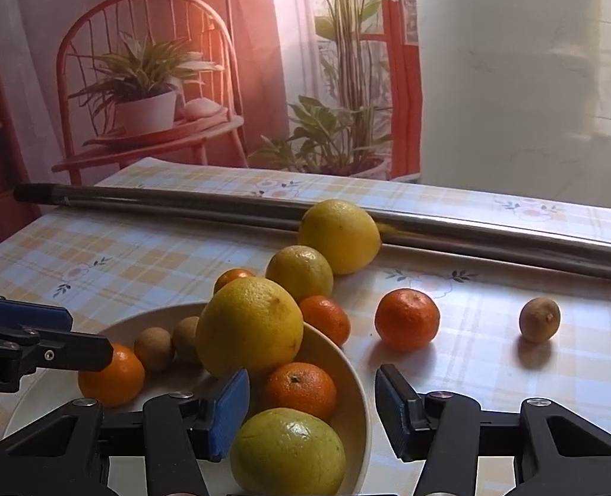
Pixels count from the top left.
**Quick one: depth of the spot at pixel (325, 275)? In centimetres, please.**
28.7 cm.

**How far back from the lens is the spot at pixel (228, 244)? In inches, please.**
15.9 in.

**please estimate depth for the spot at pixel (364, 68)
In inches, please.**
41.8 in.

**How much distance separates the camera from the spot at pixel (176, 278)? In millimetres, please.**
360 mm.

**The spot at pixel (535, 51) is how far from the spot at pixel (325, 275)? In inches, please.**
47.8 in.

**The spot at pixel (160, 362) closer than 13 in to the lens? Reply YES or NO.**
YES.

